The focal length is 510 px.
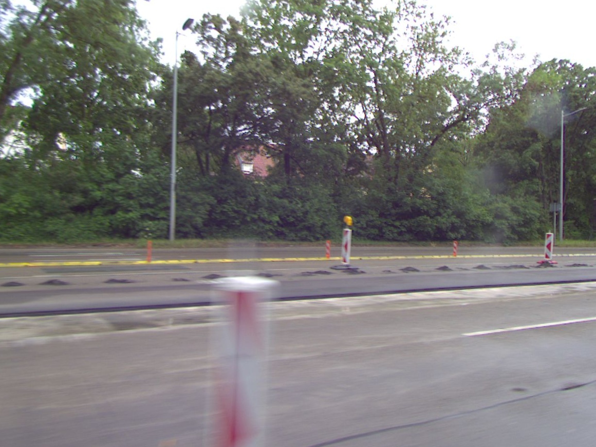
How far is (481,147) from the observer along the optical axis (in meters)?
45.6

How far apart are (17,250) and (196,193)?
908cm

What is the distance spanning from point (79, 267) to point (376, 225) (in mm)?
22271

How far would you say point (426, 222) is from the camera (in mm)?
32600

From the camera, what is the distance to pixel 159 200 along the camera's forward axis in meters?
24.3

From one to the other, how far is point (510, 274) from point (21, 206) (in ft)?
63.6

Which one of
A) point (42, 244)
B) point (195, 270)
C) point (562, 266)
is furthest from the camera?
point (42, 244)

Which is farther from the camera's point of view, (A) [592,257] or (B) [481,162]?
(B) [481,162]

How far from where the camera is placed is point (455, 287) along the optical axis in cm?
1233

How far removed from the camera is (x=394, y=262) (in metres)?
17.9

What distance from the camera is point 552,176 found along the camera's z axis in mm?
44298

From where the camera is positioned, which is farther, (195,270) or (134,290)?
(195,270)

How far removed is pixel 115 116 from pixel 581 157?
146 feet

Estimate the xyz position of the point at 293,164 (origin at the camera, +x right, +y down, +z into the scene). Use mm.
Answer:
(-392, -4094, 36209)

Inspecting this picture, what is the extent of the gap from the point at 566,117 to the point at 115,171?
36907mm

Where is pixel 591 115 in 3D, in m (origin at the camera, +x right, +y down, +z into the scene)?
(24.05, -8.47, 42.25)

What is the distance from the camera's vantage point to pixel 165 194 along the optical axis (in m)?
24.5

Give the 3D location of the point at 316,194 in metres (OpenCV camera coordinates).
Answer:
(1.06, -1.61, 29.42)

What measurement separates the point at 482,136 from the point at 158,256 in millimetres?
28178

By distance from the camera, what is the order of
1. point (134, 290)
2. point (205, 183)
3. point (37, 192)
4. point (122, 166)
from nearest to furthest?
1. point (134, 290)
2. point (37, 192)
3. point (122, 166)
4. point (205, 183)

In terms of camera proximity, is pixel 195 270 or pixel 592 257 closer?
pixel 195 270

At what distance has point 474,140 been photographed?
44.1 m

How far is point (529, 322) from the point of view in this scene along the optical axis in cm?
787
